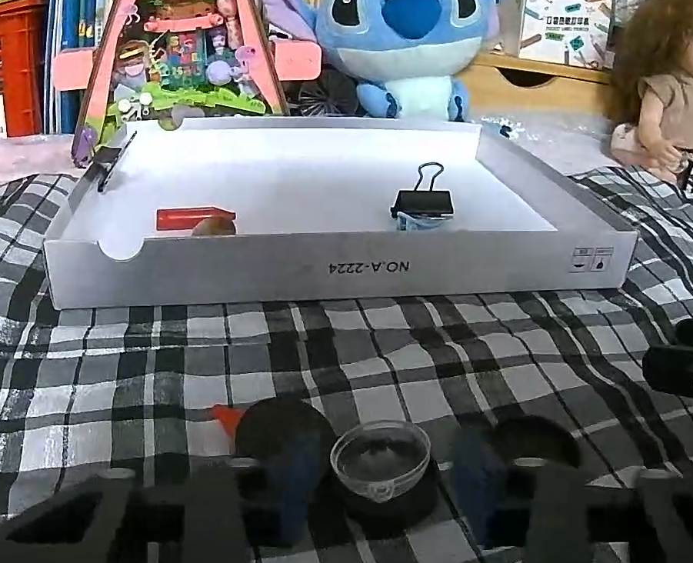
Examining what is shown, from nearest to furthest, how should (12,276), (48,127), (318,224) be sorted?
(12,276), (318,224), (48,127)

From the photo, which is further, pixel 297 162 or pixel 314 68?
pixel 314 68

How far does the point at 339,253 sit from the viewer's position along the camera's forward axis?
0.833ft

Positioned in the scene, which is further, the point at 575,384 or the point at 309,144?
the point at 309,144

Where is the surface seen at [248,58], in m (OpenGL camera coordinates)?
(-0.078, 0.172, -0.418)

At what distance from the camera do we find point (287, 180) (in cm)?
39.1

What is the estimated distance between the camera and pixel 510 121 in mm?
576

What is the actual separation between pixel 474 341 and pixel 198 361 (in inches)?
4.47

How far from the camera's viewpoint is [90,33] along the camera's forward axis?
0.465 metres

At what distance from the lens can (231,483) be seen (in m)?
0.090

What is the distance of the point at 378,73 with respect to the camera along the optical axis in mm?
461

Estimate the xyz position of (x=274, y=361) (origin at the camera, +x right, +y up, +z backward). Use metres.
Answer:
(-0.029, -0.032, -0.226)

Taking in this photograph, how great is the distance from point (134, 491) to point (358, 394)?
12.6 centimetres

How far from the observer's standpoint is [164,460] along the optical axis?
175 millimetres

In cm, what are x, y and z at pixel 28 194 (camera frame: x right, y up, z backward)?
(-20.9, 5.7, -33.3)

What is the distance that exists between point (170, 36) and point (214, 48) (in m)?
0.037

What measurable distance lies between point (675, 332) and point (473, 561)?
17.9cm

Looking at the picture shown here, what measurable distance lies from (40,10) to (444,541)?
1.762ft

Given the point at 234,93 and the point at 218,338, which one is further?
the point at 234,93

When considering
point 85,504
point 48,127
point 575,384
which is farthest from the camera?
point 48,127

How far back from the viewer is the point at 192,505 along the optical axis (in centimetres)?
8.2

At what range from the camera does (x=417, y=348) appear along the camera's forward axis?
9.01 inches
